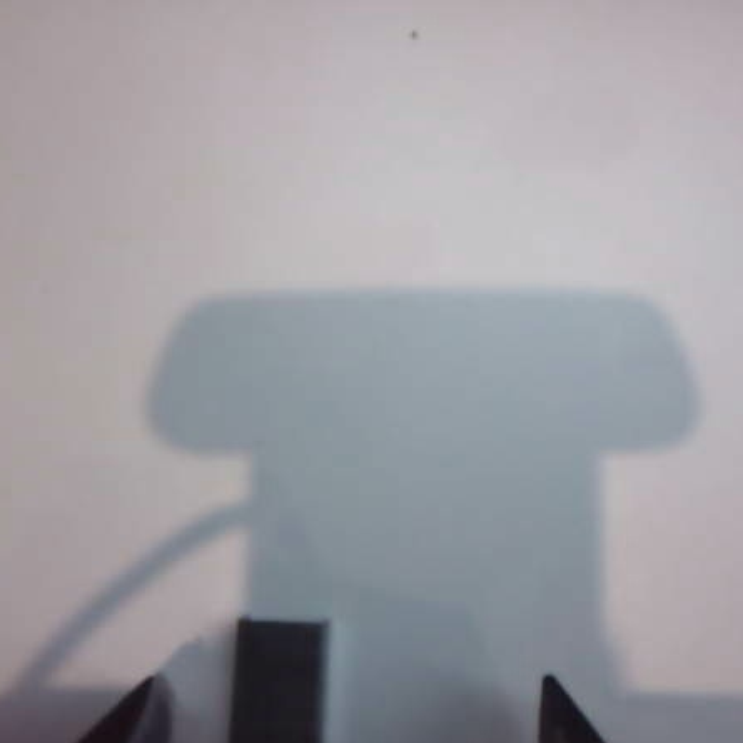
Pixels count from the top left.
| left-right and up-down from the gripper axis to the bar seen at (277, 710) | 11 millimeters to the left / 8 millimeters down. |
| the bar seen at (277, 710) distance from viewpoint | 103 millimeters. |
